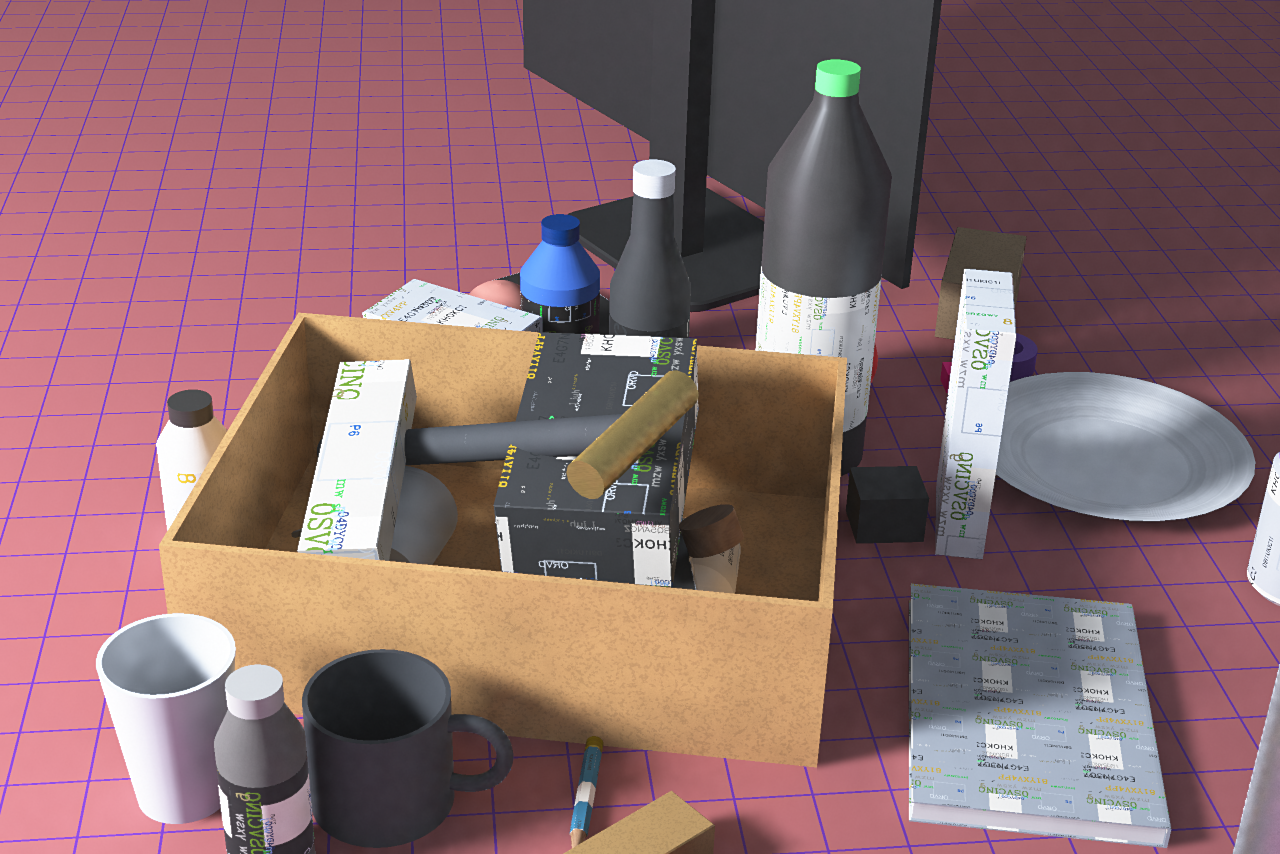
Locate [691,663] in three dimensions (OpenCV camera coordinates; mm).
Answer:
(31, 140, 1108)

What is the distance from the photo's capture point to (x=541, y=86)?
2093 millimetres

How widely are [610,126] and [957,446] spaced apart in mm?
827

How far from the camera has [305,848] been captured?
40.89 inches

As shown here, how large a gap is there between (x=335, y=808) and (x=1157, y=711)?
520 millimetres

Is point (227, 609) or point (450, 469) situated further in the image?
point (450, 469)

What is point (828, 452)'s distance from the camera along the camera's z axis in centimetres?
136.5

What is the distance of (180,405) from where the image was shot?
127.4 cm

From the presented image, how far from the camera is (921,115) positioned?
1423 mm

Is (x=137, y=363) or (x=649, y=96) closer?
(x=137, y=363)

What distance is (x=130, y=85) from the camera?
2.063 meters

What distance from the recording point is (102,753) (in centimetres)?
113.1

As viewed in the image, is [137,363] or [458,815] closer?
[458,815]

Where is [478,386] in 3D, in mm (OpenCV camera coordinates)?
(-119, -30, 1373)

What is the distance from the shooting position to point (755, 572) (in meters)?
1.304

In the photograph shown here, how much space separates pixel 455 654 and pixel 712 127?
68.8cm

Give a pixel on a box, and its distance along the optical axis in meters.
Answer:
[361, 462], 1.211 meters

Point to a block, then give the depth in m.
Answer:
(887, 504), 1.327 m

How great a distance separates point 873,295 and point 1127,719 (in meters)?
0.362
